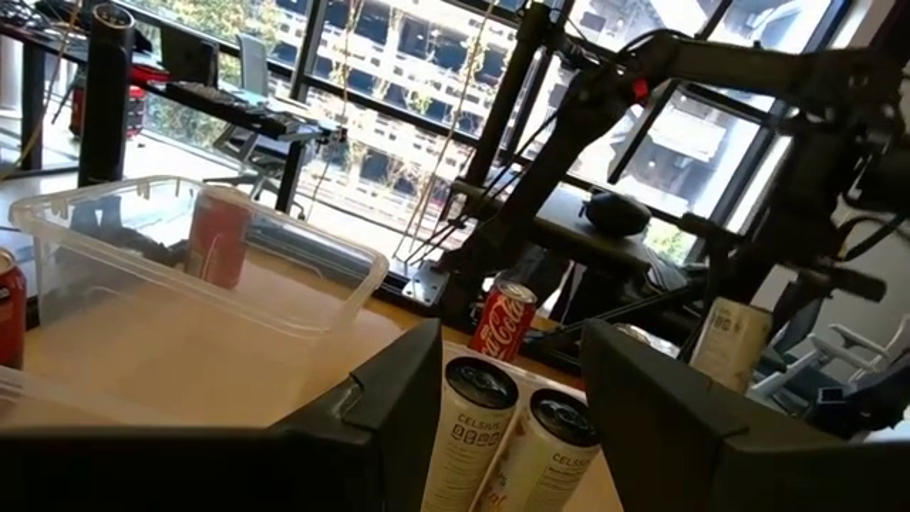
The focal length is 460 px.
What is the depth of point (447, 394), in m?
0.304
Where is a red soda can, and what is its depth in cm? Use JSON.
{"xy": [14, 292], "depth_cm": 30.8}
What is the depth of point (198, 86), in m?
1.942
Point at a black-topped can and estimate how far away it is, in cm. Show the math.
Pixel: (550, 450)
Endpoints: (508, 445), (579, 481)
Span in pixels = √((579 - 508)² + (481 - 445)²) = 80 px
Actual span ≈ 5.3 cm
Distance = focal length × actual span / span in pixels = 460 × 5.3 / 80 = 30.5 cm
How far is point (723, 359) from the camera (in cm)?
46.0
